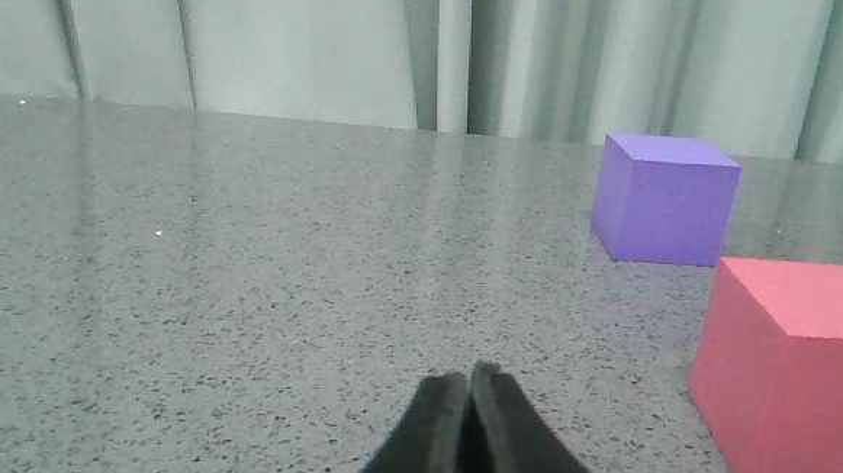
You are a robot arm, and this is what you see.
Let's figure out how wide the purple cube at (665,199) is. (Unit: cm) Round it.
8cm

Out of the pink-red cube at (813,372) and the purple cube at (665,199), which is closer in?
the pink-red cube

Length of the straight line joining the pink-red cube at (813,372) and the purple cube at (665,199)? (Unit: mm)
184mm

